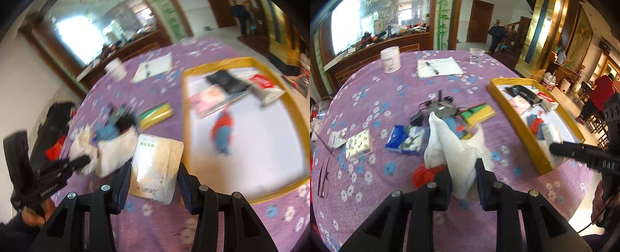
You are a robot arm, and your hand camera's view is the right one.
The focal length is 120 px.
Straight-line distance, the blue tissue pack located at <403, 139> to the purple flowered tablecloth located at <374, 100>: 0.225 m.
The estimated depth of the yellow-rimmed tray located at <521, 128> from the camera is 0.259 m.
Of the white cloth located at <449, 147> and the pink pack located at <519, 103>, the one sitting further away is the pink pack.
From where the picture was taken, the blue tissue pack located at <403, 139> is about 0.203 m away.
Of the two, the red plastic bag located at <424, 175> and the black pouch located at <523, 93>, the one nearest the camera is the red plastic bag.
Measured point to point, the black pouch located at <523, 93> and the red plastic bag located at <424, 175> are 0.360 m apart.
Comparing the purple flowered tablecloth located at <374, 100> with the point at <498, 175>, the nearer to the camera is the point at <498, 175>.
